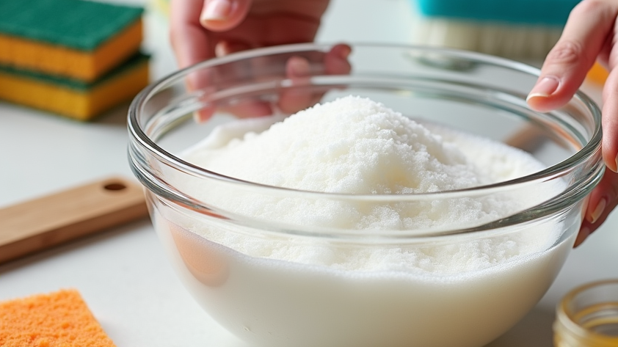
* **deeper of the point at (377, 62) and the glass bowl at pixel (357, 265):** The point at (377, 62).
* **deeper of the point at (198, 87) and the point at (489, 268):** The point at (198, 87).
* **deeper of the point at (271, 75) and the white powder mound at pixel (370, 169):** The point at (271, 75).
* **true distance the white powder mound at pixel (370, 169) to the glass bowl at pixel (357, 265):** 5 cm.
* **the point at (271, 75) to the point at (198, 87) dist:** 5 cm.
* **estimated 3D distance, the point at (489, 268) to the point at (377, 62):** 23 cm.
